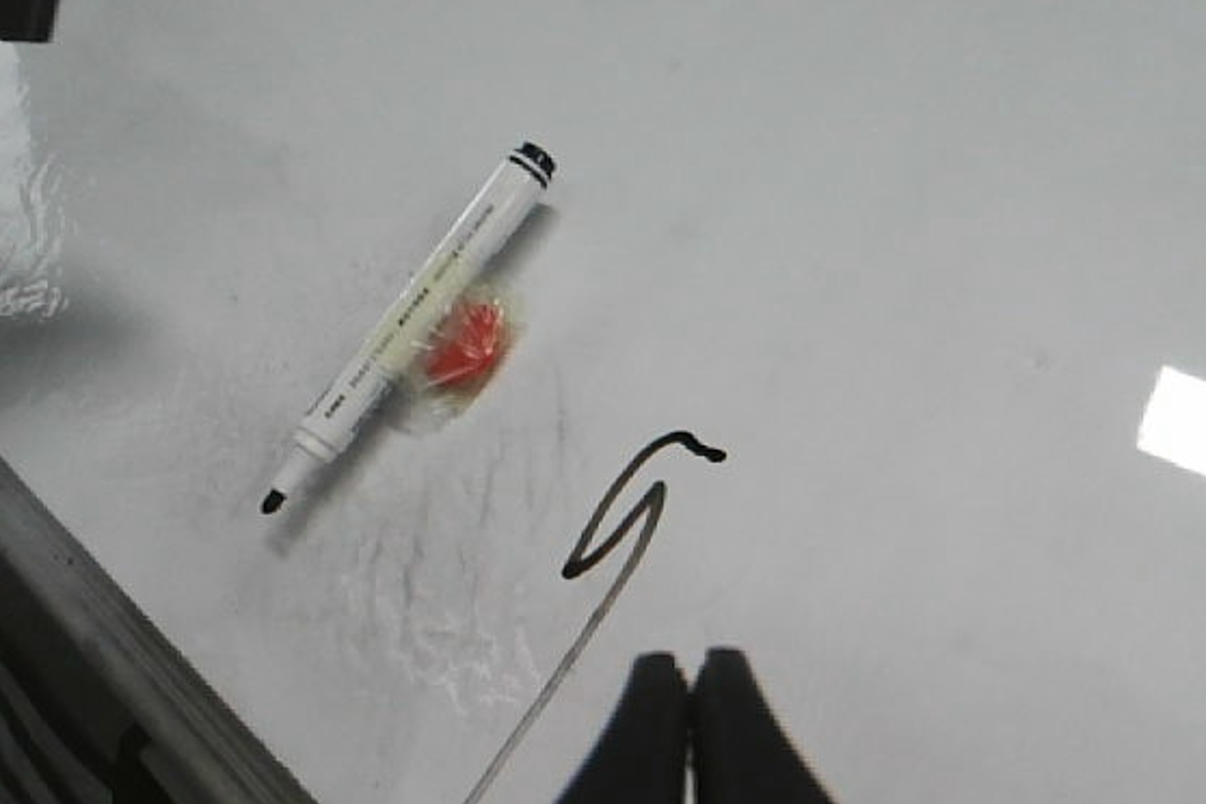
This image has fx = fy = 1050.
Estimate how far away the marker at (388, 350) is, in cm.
33.3
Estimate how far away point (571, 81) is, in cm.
38.2
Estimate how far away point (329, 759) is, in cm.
29.6
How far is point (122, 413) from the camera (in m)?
0.385
